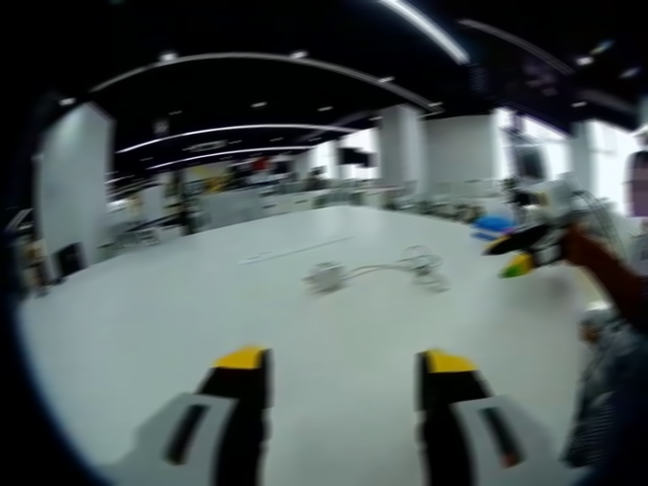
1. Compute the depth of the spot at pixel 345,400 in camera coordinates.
About 14.5 centimeters from the camera.
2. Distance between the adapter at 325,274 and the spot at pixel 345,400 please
It's about 19.5 centimeters.
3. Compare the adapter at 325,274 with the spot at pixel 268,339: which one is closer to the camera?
The spot at pixel 268,339 is nearer.
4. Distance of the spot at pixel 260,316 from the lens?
That's 26.6 centimeters.
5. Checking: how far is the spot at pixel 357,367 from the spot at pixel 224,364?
It comes to 13.6 centimeters.
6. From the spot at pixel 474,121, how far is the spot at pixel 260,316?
My estimate is 535.4 centimeters.
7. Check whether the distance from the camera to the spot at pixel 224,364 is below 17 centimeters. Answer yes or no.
yes
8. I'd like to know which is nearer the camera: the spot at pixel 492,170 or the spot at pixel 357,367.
The spot at pixel 357,367 is nearer.
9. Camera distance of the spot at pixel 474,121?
Roughly 340.7 centimeters.
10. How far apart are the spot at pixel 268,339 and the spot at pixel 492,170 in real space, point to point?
approx 503.2 centimeters
